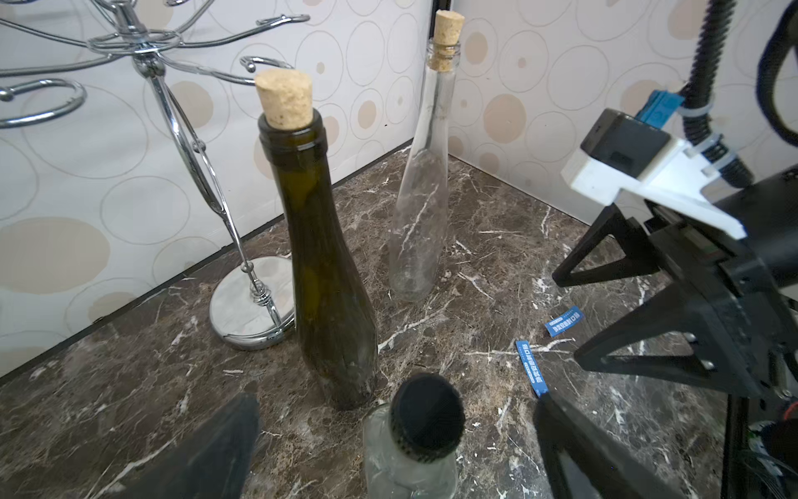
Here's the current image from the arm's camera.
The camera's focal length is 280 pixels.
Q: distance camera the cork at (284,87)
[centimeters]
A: 10.7 centimeters.
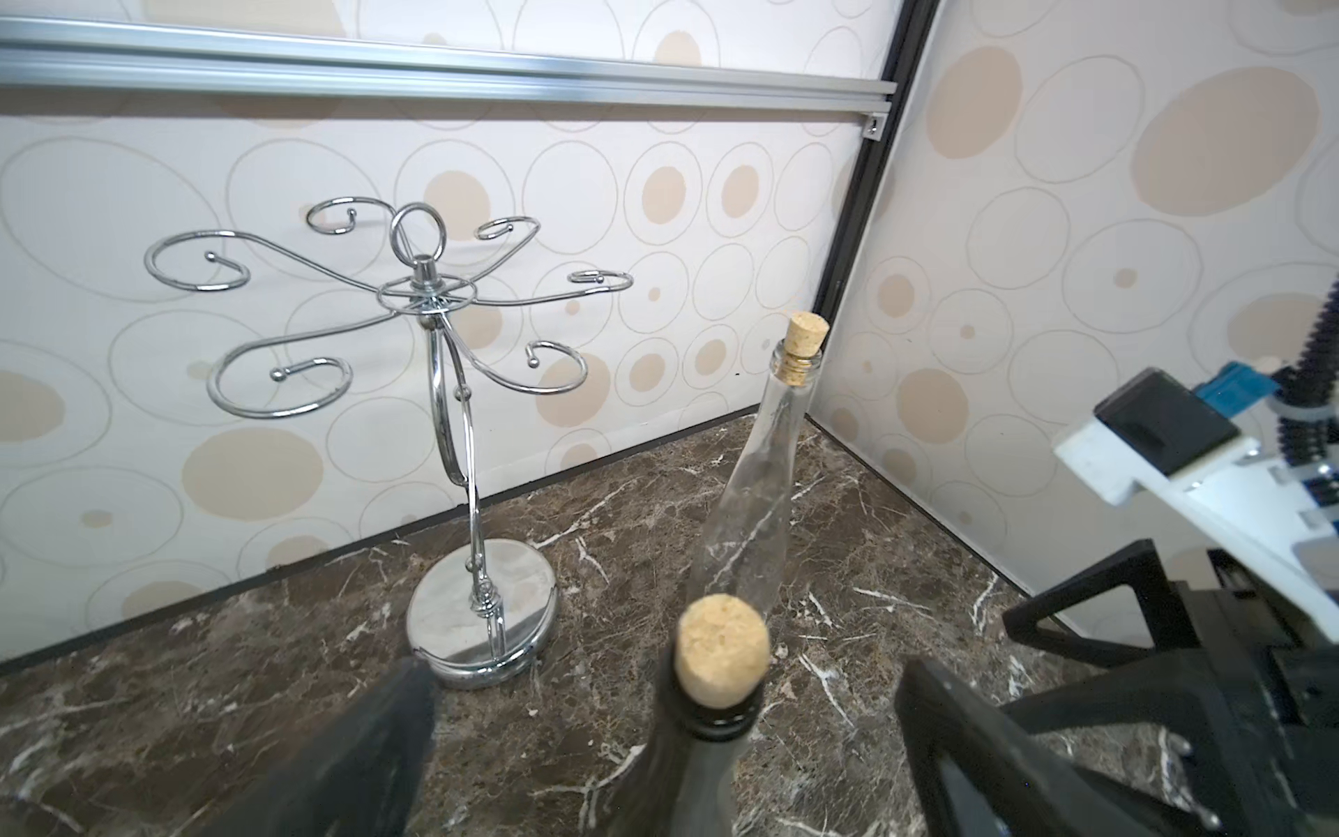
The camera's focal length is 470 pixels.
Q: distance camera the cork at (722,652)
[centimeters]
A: 11.0 centimeters.
